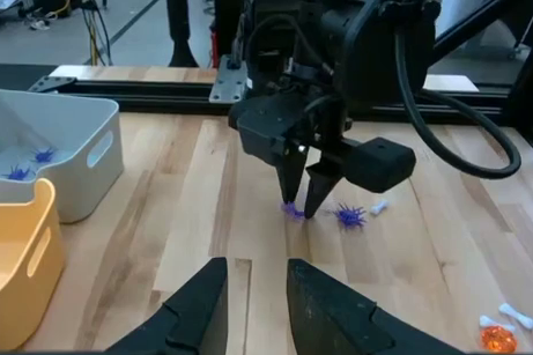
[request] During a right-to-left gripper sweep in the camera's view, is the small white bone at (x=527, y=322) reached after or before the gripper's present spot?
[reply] before
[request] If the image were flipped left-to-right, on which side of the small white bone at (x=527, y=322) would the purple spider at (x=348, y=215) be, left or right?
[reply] right
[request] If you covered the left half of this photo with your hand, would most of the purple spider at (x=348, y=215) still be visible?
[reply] yes
